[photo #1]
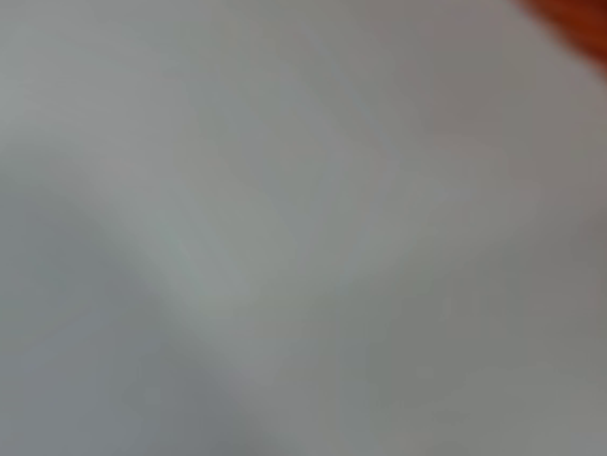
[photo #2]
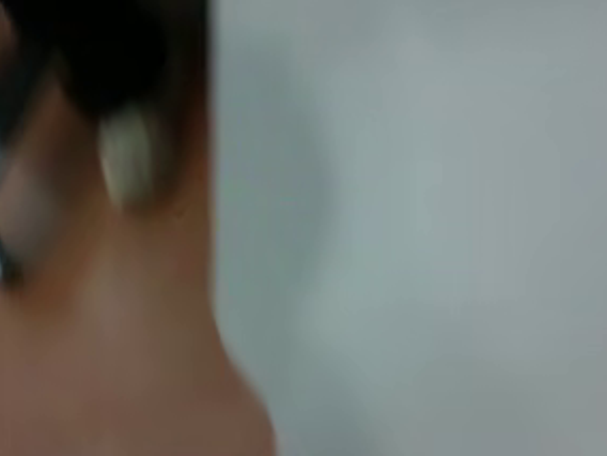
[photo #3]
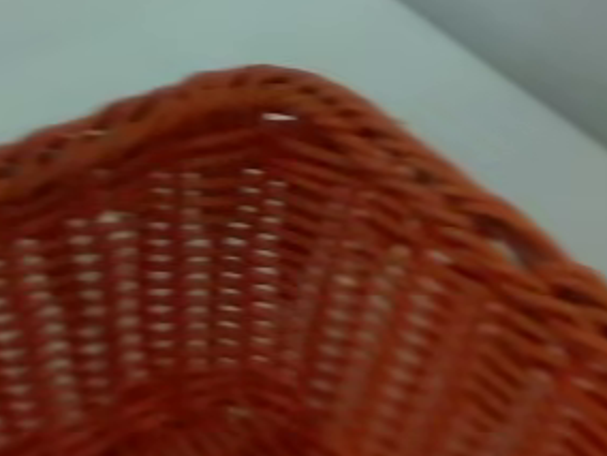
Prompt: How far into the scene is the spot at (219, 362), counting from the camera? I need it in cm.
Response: Around 43.3 cm

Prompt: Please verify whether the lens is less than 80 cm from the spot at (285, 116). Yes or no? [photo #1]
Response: Yes

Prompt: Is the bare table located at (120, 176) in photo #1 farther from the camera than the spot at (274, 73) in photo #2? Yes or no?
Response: No

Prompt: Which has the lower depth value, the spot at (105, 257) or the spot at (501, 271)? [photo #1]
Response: The spot at (501, 271)

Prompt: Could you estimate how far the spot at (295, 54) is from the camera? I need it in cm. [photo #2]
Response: Around 56.4 cm

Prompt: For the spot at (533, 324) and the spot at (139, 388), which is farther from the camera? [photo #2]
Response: The spot at (139, 388)

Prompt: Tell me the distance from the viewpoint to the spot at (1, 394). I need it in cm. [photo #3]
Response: Around 39.2 cm

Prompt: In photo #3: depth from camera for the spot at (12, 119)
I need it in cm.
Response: Around 55.1 cm

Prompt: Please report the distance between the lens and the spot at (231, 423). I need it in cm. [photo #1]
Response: Around 31.0 cm

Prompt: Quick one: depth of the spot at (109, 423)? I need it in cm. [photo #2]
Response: Around 181.9 cm

